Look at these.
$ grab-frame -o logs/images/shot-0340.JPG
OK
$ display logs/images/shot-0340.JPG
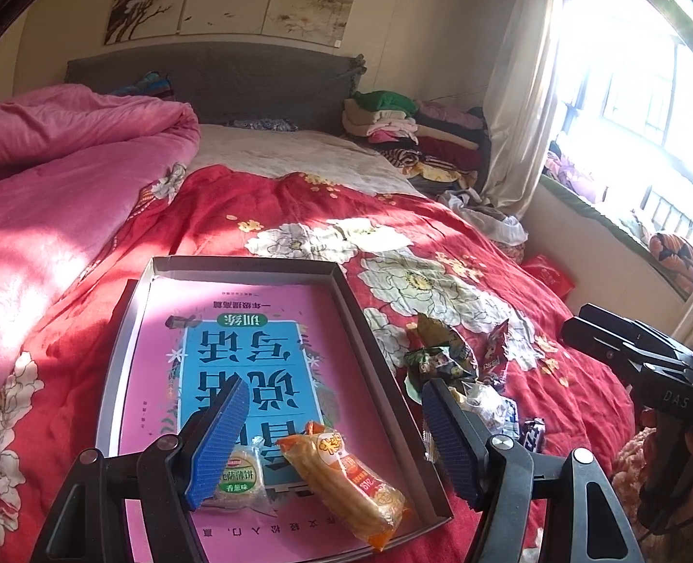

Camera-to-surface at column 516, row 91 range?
142.3 cm
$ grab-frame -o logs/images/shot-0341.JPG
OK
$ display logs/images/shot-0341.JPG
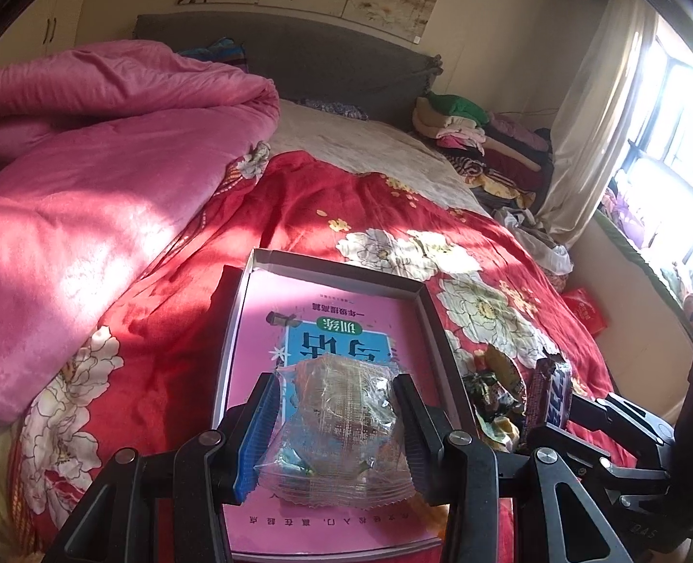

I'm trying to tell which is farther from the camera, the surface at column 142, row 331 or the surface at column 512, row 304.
the surface at column 512, row 304
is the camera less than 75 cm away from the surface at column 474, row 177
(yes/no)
no
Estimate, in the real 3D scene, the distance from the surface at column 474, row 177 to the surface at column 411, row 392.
176.2 cm
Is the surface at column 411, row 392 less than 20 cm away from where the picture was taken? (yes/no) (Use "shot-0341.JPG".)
yes
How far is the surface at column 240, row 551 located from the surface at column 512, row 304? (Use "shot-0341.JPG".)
51.1 cm
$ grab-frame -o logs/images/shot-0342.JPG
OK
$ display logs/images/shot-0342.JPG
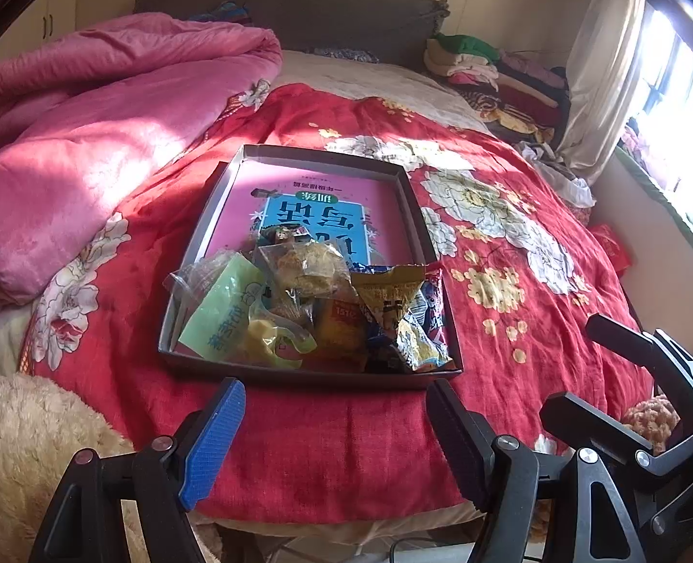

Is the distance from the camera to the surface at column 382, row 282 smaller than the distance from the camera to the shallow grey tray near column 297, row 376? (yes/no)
yes
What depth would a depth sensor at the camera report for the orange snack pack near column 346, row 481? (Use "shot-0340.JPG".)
15.2 cm
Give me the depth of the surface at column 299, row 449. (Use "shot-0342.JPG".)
18.3 cm
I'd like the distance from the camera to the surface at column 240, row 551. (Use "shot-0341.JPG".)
12.7 cm
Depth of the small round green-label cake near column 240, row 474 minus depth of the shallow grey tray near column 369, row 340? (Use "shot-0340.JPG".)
-13.4 cm
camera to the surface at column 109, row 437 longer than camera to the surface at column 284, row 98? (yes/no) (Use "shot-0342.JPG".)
no
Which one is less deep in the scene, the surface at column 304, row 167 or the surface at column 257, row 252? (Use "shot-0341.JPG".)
the surface at column 257, row 252
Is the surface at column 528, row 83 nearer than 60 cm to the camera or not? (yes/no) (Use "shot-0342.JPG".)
no
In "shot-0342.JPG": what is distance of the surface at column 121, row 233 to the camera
27.3 cm
